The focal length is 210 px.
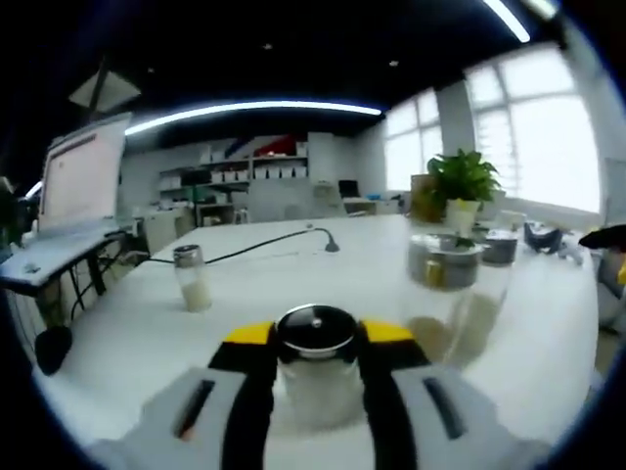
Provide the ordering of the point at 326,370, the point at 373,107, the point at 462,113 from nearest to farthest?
the point at 326,370, the point at 462,113, the point at 373,107

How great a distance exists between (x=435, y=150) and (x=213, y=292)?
346.9 cm

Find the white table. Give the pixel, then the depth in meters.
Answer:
[293,279], 0.365 meters

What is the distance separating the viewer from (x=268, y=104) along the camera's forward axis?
121.13 inches

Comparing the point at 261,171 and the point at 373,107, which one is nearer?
the point at 373,107

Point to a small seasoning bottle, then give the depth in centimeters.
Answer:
[316,384], 9.2 centimeters

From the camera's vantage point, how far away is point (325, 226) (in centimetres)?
90.4

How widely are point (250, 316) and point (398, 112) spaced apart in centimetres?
441.5

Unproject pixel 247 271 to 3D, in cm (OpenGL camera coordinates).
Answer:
(-14.6, -8.2, -40.2)

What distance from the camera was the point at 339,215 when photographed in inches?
81.99

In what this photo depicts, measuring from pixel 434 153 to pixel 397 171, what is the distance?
112.1cm

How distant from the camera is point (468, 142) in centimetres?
200.0

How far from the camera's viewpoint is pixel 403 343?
0.247ft

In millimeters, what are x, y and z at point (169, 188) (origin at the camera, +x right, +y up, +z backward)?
(-3829, 1127, -4168)

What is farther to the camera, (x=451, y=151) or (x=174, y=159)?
(x=174, y=159)

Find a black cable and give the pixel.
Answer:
[265, 243]

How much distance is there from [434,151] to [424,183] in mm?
2515

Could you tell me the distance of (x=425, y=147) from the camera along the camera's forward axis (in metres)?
2.917

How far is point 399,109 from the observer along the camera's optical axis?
334.3 cm

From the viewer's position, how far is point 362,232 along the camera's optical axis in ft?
2.487
